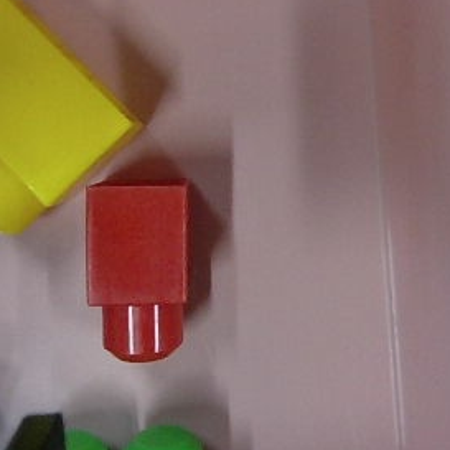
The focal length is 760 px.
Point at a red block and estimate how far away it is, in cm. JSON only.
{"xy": [137, 218], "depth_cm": 23.6}
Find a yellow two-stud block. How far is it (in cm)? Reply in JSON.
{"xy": [0, 84], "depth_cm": 23.8}
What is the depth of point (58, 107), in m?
0.238
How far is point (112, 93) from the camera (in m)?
0.267
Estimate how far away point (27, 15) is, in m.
0.240
